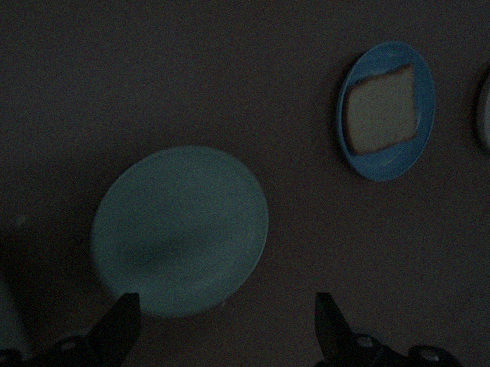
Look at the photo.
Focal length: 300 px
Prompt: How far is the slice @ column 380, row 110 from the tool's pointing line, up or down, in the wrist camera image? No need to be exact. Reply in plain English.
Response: It's 15 cm up.

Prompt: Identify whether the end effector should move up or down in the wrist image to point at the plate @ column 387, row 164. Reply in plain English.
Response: It's up.

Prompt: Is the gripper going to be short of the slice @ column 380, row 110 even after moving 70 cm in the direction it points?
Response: no

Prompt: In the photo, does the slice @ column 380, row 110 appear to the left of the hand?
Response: no

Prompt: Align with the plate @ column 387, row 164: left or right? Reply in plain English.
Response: I'd say right.

